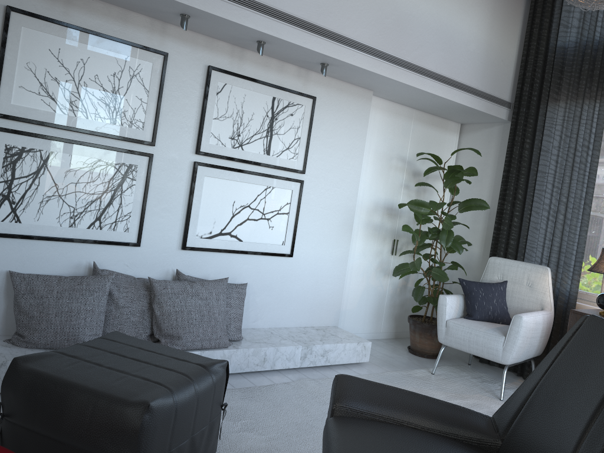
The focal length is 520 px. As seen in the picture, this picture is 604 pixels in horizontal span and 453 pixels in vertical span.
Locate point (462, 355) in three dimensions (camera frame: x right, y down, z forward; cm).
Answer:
(126, 118, 411)

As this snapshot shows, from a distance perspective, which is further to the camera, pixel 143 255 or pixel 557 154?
pixel 557 154

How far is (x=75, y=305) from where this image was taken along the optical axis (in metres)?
2.52

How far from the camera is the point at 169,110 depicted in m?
2.95

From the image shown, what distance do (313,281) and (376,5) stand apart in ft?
6.11

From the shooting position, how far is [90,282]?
260cm

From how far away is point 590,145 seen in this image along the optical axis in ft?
11.7

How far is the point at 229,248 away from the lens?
323 centimetres

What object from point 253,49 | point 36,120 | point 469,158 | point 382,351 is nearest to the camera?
point 36,120

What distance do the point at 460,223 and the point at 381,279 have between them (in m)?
0.76

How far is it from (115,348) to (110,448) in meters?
0.48

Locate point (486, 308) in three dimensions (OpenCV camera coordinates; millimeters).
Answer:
(1230, 685, 3488)

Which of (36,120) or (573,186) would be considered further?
(573,186)

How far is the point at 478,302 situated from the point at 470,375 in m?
0.52

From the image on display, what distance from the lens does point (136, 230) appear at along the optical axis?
289 cm

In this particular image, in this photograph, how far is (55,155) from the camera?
2.62 meters

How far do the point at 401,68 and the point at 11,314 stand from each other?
2.67m

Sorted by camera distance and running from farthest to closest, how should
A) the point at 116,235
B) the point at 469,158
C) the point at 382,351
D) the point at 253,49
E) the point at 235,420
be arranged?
the point at 469,158 > the point at 382,351 > the point at 253,49 > the point at 116,235 > the point at 235,420

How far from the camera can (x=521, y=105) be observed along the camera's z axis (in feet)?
13.0

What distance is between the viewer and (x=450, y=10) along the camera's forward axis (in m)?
3.64

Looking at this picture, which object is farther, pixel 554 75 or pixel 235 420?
pixel 554 75

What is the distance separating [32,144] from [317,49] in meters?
1.60

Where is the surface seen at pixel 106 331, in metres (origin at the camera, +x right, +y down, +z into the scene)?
(-1.00, 0.64, 2.66)
